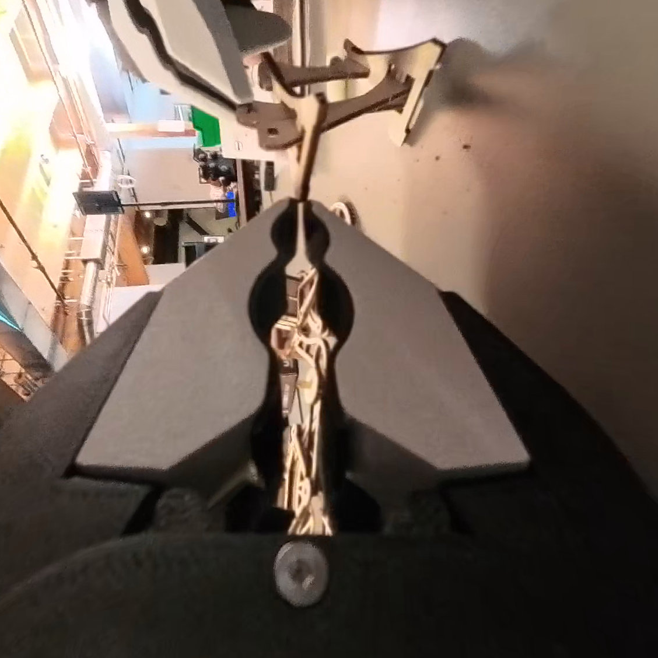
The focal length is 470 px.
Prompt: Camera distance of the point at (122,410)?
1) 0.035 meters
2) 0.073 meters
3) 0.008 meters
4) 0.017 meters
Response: 2)

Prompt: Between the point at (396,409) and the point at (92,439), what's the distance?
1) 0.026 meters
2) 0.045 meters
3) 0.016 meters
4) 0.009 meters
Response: 2)

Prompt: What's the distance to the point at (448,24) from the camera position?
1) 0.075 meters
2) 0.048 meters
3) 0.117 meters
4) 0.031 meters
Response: 3)

